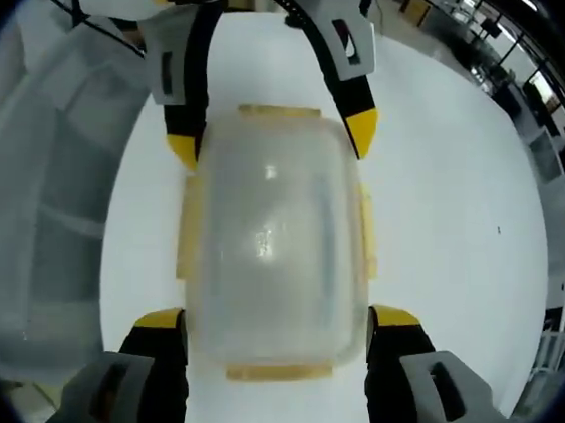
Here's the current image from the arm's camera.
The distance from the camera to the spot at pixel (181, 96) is 3.8 in.
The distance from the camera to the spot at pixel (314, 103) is 9.5 in.
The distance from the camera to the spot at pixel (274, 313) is 5.7 in.
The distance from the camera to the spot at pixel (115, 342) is 5.4 in.
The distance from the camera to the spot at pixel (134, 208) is 7.1 in.
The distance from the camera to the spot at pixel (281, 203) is 6.6 in.
